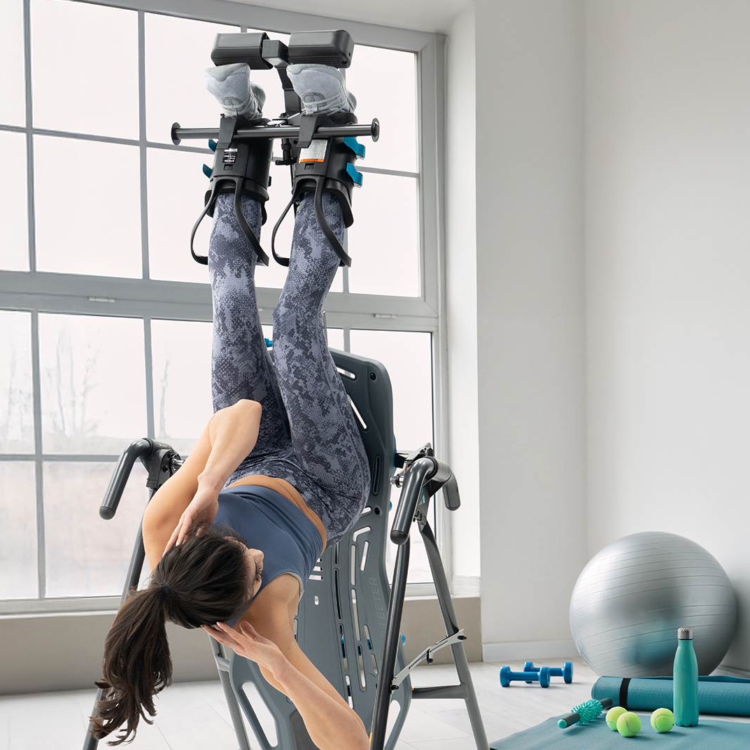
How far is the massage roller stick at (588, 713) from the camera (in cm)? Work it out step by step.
Endpoints: (558, 726), (612, 699)
Physical size ~ 20.9 cm
Size in pixels = sqrt((612 - 558)**2 + (726 - 699)**2) = 60 px
Focal length ~ 820 px
Distance = focal length * physical size / size in pixels = 820 * 20.9 / 60 = 285.6 cm
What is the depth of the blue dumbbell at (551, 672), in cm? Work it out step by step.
Endpoints: (524, 671), (572, 671)
Physical size ~ 20.8 cm
Size in pixels = 572 - 524 = 48 px
Distance = focal length * physical size / size in pixels = 820 * 20.8 / 48 = 355.3 cm
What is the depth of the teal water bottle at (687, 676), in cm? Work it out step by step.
Endpoints: (684, 627), (686, 726)
Physical size ~ 33.0 cm
Size in pixels = sqrt((686 - 684)**2 + (726 - 627)**2) = 99 px
Distance = focal length * physical size / size in pixels = 820 * 33.0 / 99 = 273.3 cm
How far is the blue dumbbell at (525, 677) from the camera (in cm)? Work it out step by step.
Endpoints: (499, 676), (550, 676)
Physical size ~ 21.6 cm
Size in pixels = 550 - 499 = 51 px
Distance = focal length * physical size / size in pixels = 820 * 21.6 / 51 = 347.3 cm
